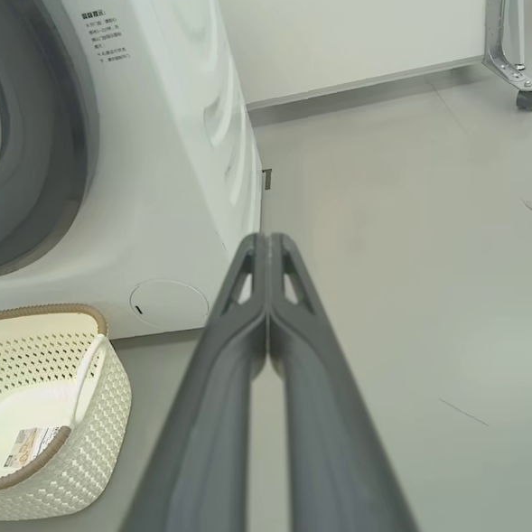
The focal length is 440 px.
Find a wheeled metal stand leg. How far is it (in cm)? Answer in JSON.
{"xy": [508, 72], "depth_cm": 97.1}
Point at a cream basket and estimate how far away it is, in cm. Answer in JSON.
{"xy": [19, 379], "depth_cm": 66.4}
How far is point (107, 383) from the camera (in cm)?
52.2
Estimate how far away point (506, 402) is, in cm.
50.5
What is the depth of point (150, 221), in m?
0.529
